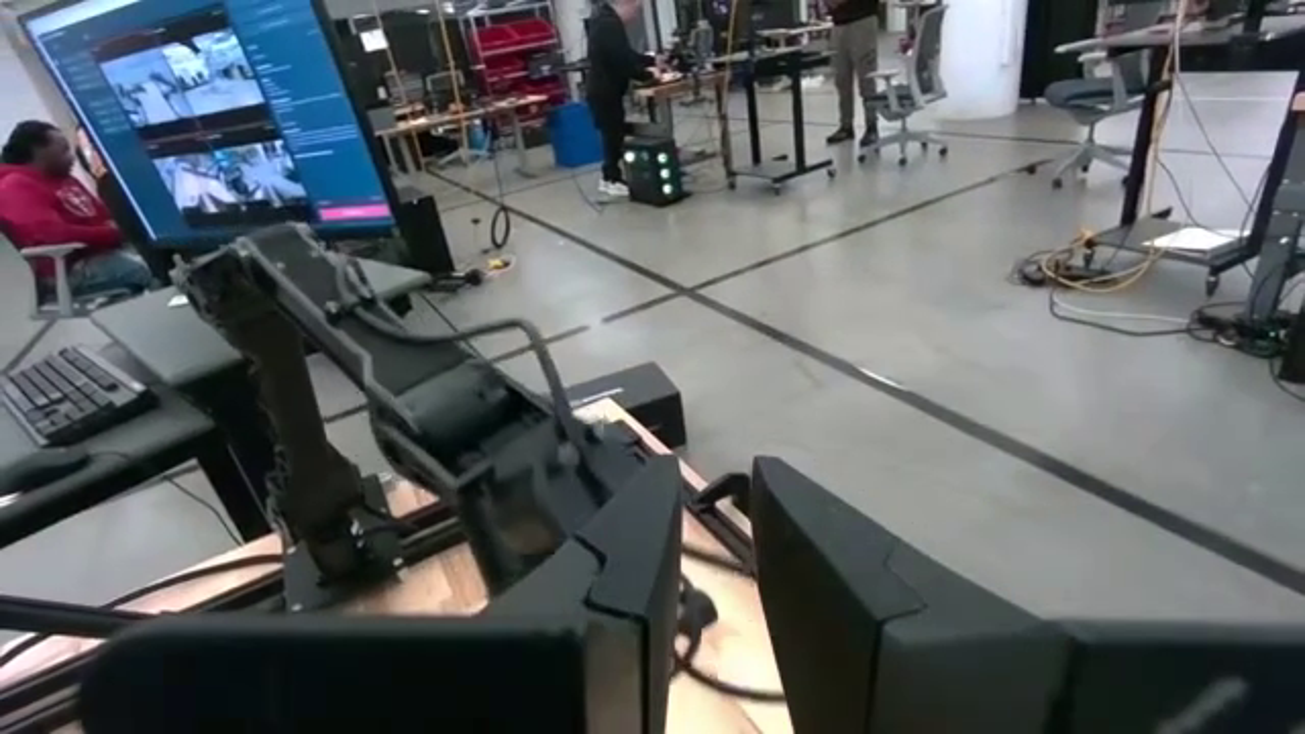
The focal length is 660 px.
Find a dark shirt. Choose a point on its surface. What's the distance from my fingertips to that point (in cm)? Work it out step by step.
Where the fingertips would meet: at (717, 481), depth ≈ 10.9 cm
Dark shirt: at (618, 68), depth ≈ 465.1 cm
Forward = object depth - fingertip depth = 465.1 - 10.9 = 454.2 cm
Right of the fingertips ≈ -25.1 cm
Down from the fingertips ≈ -213.3 cm
Straight-line distance = sqrt(forward^2 + right^2 + down^2) = sqrt(454.2^2 + (-25.1)^2 + (-213.3)^2) = 502.4 cm
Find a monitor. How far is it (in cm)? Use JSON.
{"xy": [200, 82], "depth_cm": 102.1}
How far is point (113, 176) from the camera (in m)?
1.24
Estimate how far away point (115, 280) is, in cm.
311.2
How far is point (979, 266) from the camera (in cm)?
342.8
